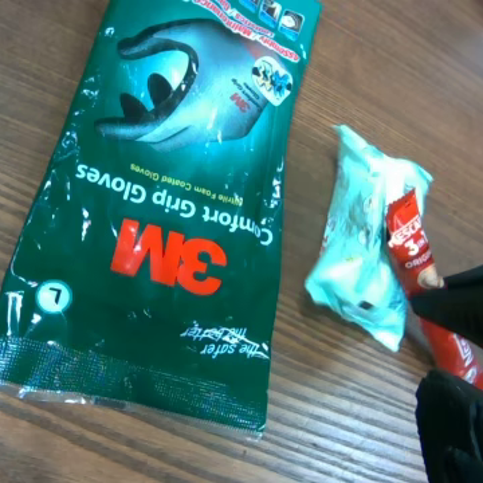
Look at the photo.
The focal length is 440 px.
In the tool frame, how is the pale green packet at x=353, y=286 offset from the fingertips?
Right by 9.3 cm; down by 5.9 cm; forward by 14.0 cm.
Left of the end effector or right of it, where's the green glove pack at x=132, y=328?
Left.
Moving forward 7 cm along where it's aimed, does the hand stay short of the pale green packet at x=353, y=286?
Yep.
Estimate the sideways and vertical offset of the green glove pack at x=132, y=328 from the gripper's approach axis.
Left by 2.8 cm; down by 5.7 cm.
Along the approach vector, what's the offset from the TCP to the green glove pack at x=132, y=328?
Approximately 10.0 cm.
